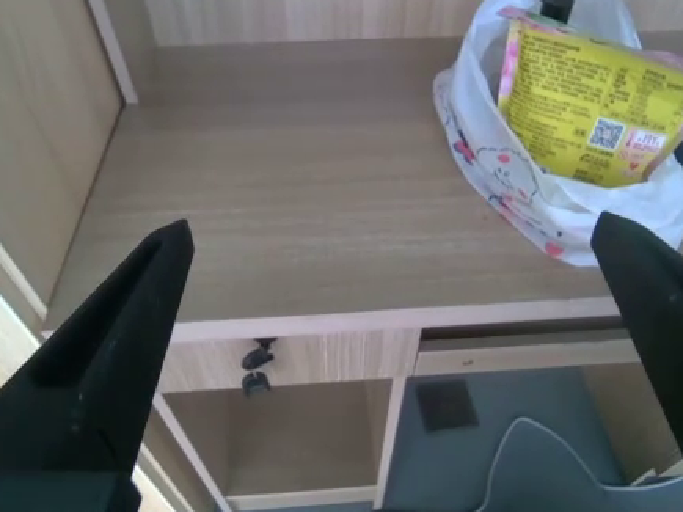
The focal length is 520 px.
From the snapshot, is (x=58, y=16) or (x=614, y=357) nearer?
(x=58, y=16)

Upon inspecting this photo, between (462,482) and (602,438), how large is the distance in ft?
0.988

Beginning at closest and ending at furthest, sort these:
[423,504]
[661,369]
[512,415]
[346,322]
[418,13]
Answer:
[661,369], [346,322], [418,13], [423,504], [512,415]

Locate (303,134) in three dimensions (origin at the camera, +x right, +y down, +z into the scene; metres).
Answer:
(-0.038, -0.130, 0.551)

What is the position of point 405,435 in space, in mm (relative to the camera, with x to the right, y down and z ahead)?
(130, 353, 1011)

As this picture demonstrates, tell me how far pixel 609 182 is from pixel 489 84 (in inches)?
5.52

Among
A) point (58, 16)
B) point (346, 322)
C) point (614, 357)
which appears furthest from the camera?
point (614, 357)

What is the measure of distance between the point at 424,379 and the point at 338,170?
2.230 ft

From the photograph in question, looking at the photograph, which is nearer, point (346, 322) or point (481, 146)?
point (346, 322)

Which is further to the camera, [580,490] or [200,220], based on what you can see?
[580,490]

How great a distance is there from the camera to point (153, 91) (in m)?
0.599

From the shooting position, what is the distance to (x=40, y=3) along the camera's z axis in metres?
0.416

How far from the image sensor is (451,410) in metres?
1.039

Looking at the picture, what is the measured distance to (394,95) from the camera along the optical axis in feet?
1.972

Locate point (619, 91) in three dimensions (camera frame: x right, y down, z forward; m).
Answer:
(0.209, -0.123, 0.382)

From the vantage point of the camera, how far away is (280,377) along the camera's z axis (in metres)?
0.495

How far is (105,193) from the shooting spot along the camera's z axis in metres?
0.492

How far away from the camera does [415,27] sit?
0.670 m

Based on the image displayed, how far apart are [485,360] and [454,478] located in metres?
0.563

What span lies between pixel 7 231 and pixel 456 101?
385 millimetres

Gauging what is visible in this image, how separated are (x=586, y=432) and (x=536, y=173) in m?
0.814

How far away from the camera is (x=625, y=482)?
38.20 inches

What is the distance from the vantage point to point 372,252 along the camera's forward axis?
44.8cm
